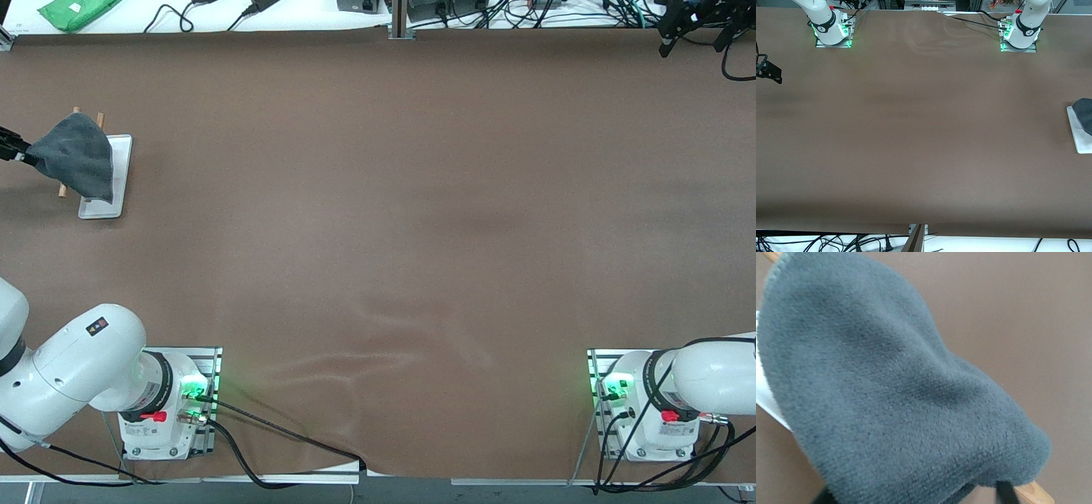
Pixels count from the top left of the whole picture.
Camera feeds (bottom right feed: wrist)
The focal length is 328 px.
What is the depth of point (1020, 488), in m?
0.207
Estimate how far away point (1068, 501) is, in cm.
41.1
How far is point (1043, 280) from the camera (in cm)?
53.4
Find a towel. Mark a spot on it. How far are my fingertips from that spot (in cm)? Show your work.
Where the fingertips would meet: at (920, 493), depth: about 16.4 cm
Towel: at (889, 408), depth: about 13.7 cm
Forward = object depth - fingertip depth = 13.7 - 16.4 = -2.7 cm
Right of the fingertips: about -1.1 cm
Down from the fingertips: about -4.6 cm
Straight-line distance = sqrt(forward^2 + right^2 + down^2) = sqrt((-2.7)^2 + (-1.1)^2 + (-4.6)^2) = 5.4 cm
